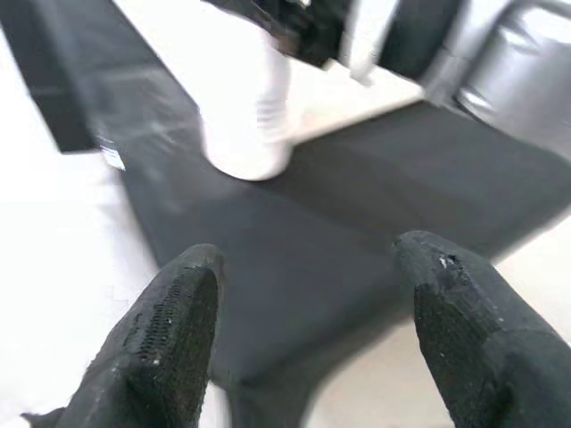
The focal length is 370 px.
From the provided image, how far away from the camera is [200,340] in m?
0.077

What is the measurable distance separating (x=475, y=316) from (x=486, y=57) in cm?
12.3

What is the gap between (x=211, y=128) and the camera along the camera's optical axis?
28.3 cm

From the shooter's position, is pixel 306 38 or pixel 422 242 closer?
pixel 422 242

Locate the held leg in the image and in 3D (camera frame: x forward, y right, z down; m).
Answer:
(251, 117), at (0.260, -0.028, -0.071)

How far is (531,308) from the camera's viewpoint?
2.58 inches

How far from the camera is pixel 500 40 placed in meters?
0.136

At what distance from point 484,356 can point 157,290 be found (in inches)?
2.39

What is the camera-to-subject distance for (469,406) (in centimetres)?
6.5

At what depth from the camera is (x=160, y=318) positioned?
65 millimetres

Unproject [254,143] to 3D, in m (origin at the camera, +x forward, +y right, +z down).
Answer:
(0.281, -0.027, -0.057)

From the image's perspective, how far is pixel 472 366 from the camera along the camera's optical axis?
2.50 inches

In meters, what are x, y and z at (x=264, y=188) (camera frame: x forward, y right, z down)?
(0.303, -0.021, -0.023)

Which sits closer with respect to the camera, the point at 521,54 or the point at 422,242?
the point at 422,242

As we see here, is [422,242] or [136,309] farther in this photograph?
[422,242]

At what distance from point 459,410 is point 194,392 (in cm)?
5.1

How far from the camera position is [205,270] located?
82 mm
